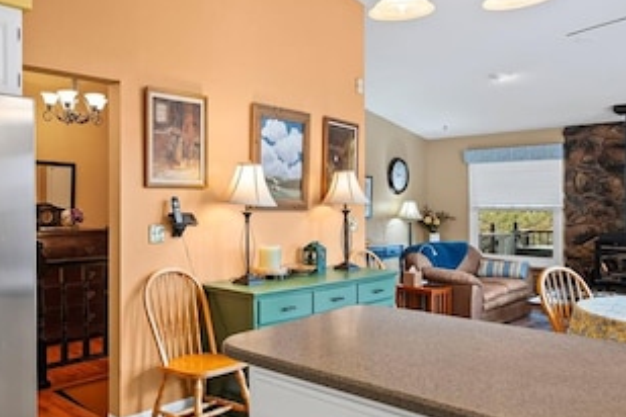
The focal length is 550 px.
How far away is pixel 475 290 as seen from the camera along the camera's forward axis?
592 centimetres

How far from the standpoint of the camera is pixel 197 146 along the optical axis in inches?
131

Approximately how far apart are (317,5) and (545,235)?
5.28 metres

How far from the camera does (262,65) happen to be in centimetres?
381

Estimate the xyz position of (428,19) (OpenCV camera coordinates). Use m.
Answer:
(0.88, -1.57, 4.92)

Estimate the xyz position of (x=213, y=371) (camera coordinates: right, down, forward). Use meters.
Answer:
(-0.53, 0.85, 2.85)

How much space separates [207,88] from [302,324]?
203 cm

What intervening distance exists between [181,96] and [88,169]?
6.78 feet

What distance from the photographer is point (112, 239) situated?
2930 mm

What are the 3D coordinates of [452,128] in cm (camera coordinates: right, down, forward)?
(183, -113, 847)

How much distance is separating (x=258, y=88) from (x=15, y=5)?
205 centimetres

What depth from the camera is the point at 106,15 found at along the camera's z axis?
2829mm

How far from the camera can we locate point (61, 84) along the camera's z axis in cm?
446

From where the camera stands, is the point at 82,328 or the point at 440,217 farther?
the point at 440,217

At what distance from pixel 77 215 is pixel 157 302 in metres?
1.80

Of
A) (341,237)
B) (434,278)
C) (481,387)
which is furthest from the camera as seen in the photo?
(434,278)

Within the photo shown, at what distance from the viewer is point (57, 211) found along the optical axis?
444 cm

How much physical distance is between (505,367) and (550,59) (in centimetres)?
514

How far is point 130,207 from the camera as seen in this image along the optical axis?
295 centimetres

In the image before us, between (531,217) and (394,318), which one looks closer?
(394,318)

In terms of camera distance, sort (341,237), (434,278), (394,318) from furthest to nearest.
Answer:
(434,278), (341,237), (394,318)

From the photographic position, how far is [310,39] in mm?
4208

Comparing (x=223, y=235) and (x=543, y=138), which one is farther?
(x=543, y=138)
